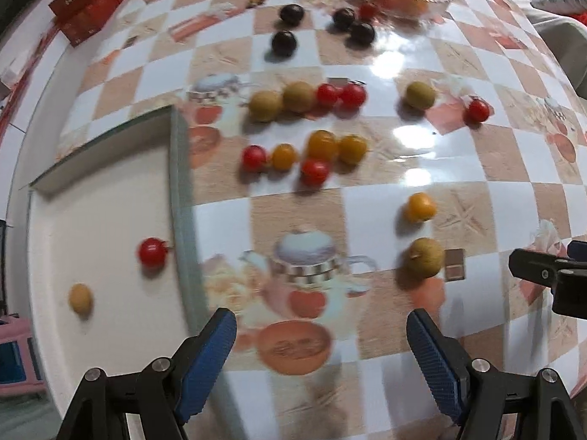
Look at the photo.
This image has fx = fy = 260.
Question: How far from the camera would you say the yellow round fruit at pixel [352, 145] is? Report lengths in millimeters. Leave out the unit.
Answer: 177

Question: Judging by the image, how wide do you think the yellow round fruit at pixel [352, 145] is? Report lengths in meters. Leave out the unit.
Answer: 0.021

